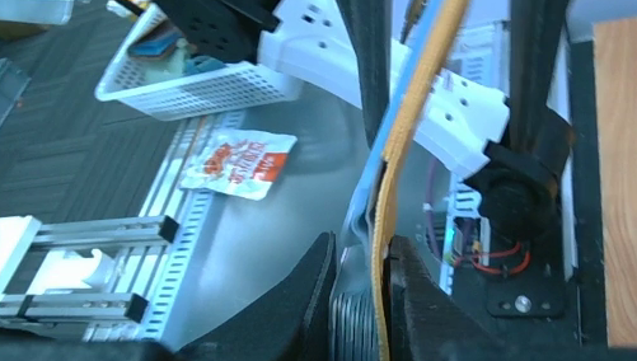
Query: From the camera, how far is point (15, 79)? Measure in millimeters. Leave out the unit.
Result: 3484
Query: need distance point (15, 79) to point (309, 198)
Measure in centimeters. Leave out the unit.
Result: 337.2
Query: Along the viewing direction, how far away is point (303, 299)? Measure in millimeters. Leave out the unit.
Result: 99
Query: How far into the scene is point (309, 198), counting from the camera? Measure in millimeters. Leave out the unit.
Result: 681
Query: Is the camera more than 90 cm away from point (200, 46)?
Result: No
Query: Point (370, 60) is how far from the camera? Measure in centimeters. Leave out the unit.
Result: 14.3
